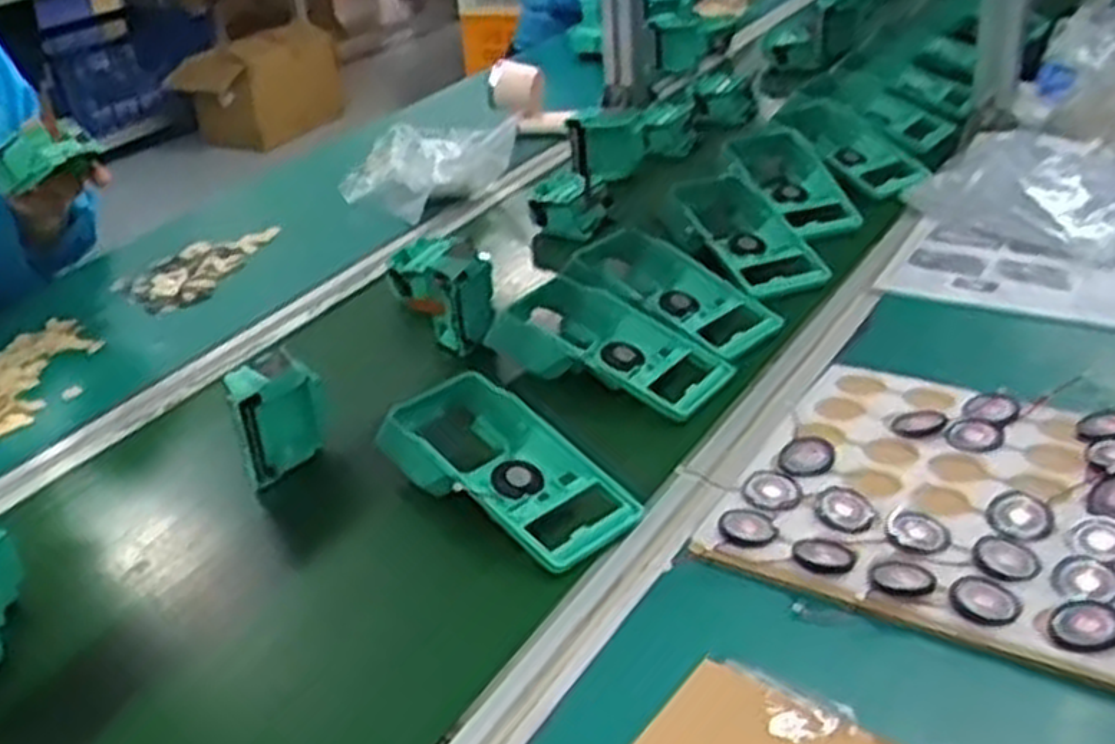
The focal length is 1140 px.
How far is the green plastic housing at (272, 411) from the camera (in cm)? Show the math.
Edge pixels: (263, 354), (295, 468)
Real span ≈ 8.5 cm
Apparent span = sqrt((295 - 263)^2 + (468 - 354)^2) = 118 px
Depth = focal length * real span / apparent span = 1140 * 8.5 / 118 = 82.1 cm
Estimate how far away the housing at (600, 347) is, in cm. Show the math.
Edge pixels: (503, 309), (724, 386)
Real span ≈ 18.0 cm
Apparent span = sqrt((724 - 503)^2 + (386 - 309)^2) = 234 px
Depth = focal length * real span / apparent span = 1140 * 18.0 / 234 = 87.7 cm
